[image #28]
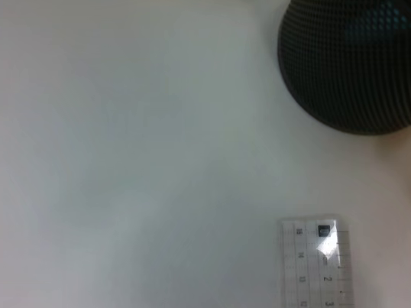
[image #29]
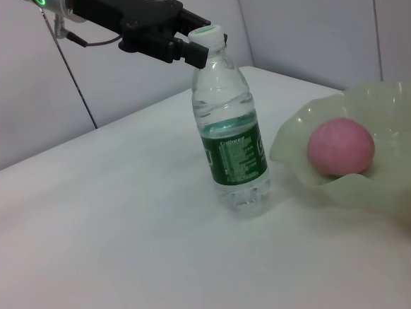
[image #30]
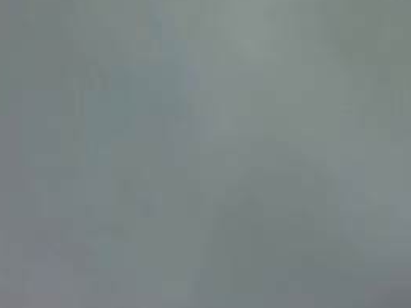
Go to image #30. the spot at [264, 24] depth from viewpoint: 187 millimetres.
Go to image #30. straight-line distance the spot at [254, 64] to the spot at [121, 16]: 28 millimetres.
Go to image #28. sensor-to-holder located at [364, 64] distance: 145 millimetres.
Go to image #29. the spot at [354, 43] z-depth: 584 millimetres.
